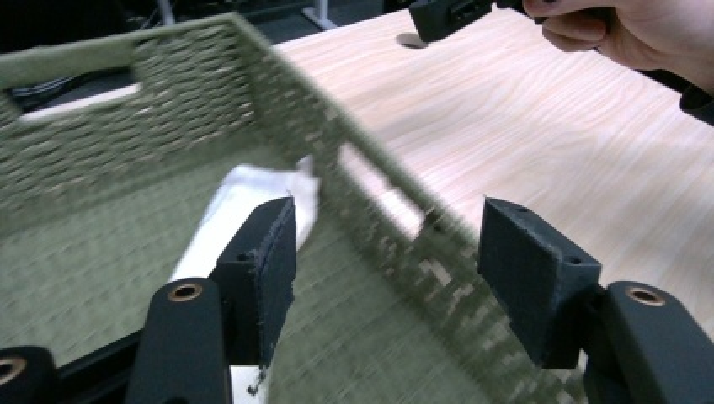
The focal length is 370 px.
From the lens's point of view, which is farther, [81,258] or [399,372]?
[81,258]

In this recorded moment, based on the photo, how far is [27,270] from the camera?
0.868 ft

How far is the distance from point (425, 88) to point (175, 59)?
29.2 centimetres

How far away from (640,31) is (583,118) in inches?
11.17

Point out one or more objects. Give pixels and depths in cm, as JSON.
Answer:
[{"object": "cloth", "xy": [234, 202], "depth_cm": 30.5}]

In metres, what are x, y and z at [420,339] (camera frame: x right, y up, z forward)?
(0.045, -0.097, 0.259)

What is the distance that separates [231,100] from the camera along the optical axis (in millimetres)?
347

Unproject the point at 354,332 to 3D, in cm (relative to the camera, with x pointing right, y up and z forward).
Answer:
(-0.2, -9.2, 25.9)

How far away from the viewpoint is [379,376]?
24.2 cm

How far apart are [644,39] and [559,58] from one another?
1.288ft

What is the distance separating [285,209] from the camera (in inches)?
3.74

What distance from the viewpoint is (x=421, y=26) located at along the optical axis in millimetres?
201

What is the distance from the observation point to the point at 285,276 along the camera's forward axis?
3.48 inches

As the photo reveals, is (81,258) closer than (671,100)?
Yes

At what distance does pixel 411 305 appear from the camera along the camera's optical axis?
0.272 m

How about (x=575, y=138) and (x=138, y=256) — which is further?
(x=575, y=138)

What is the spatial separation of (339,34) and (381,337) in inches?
17.25

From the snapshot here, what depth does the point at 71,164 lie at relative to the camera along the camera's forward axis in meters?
0.301
